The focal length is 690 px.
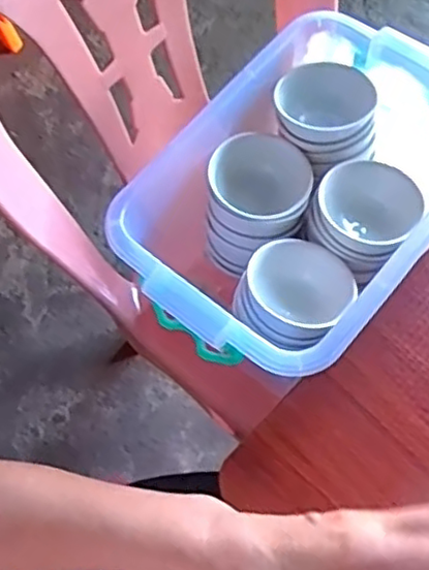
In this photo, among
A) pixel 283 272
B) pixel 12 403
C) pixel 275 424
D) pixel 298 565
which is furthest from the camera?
pixel 12 403

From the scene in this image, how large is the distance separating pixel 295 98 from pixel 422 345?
0.898ft

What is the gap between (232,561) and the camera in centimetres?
37.3

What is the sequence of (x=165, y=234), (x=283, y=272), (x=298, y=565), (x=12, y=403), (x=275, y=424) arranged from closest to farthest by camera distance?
(x=298, y=565), (x=275, y=424), (x=283, y=272), (x=165, y=234), (x=12, y=403)

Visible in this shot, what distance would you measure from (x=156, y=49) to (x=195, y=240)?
198mm

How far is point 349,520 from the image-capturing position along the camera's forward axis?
0.37m

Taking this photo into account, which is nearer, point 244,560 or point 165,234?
point 244,560

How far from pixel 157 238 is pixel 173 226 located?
2.0cm

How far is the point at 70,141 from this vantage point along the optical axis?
1273 millimetres

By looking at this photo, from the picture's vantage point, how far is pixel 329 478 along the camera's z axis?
55.1 centimetres

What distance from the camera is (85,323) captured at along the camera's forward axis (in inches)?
44.09

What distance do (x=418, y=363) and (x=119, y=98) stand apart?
377 mm

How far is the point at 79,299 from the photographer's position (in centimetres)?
114.7

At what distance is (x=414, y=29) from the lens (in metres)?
1.34

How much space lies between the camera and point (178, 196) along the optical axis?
27.34 inches

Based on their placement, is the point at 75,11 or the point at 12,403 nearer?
the point at 75,11

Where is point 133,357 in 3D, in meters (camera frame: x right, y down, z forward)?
(-0.131, 0.118, 1.120)

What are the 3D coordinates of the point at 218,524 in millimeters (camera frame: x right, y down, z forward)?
(2, 132, 386)

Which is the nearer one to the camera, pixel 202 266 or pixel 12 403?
pixel 202 266

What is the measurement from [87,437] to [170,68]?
621 millimetres

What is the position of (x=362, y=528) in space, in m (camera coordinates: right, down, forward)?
(0.077, 0.127, 0.366)

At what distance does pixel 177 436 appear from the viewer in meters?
1.07

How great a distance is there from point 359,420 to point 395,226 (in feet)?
0.63
